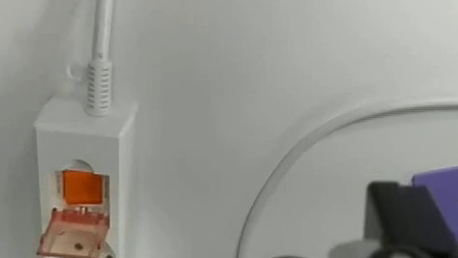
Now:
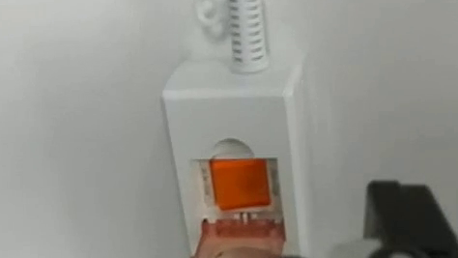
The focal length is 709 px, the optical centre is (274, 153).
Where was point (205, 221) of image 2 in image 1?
[54, 210]
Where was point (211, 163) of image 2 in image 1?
[63, 173]
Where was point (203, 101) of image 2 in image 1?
[63, 134]
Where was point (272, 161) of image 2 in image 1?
[106, 177]
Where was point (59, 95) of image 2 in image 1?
out of view
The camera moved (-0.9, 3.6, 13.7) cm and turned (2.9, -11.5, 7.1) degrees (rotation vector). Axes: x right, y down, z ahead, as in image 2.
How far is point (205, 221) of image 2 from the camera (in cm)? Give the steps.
In image 1: (54, 210)
Lens distortion: small
Without the rotation = (54, 210) rotated by (-2.9, 11.5, -7.1) degrees = (212, 261)
Parallax in y = 261 - 221 = 40 px
Pixels from centre = 261 - 153 = 108 px
Depth = (focal length · move down - pixels from centre · move ahead) / parallax = (709 · 3.6 - 108 · 13.7) / 40 = (2552.4 - 1479.6) / 40 = 1072.8 / 40 = 26.8 cm
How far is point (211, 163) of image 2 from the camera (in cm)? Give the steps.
In image 1: (63, 173)
Lens distortion: small
Without the rotation = (63, 173) rotated by (-2.9, 11.5, -7.1) degrees = (216, 224)
Parallax in y = 224 - 163 = 61 px
Pixels from centre = 224 - 153 = 71 px
Depth = (focal length · move down - pixels from centre · move ahead) / parallax = (709 · 3.6 - 71 · 13.7) / 61 = (2552.4 - 972.7) / 61 = 1579.7 / 61 = 25.9 cm
